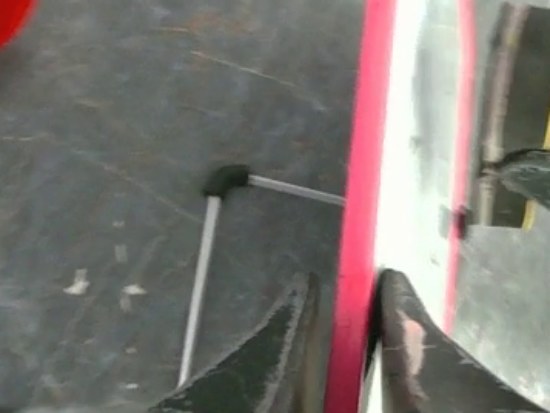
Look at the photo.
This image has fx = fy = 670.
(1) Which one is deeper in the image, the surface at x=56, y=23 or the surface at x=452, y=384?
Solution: the surface at x=56, y=23
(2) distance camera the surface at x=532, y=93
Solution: about 153 mm
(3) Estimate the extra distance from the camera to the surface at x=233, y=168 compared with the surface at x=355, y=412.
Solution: about 225 mm
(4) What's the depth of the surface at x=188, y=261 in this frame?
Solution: about 322 mm
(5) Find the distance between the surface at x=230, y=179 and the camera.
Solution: about 336 mm
